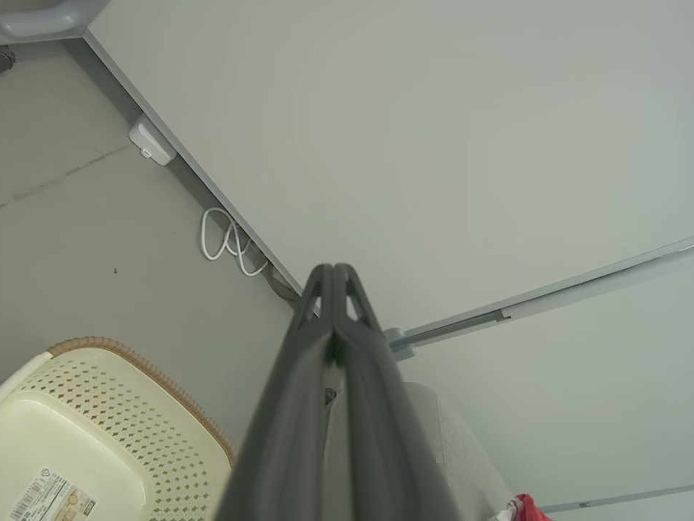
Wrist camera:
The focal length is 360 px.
In this image, the depth of the point at <581, 425> is roughly 1.090m.
The range from the camera to the point at <40, 22> is 0.514m.
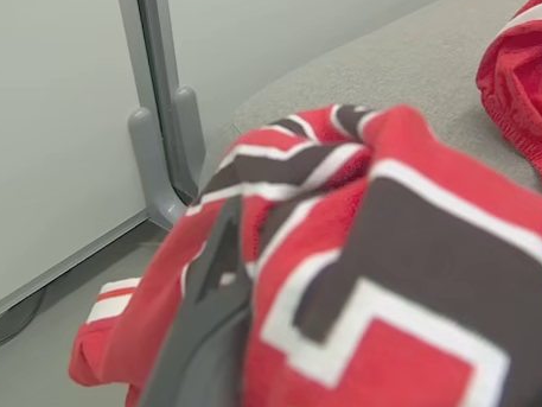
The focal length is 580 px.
In this image, the depth of the point at <335, 72> is roughly 0.590m.
The range from the camera to the point at <57, 218> is 0.763m.
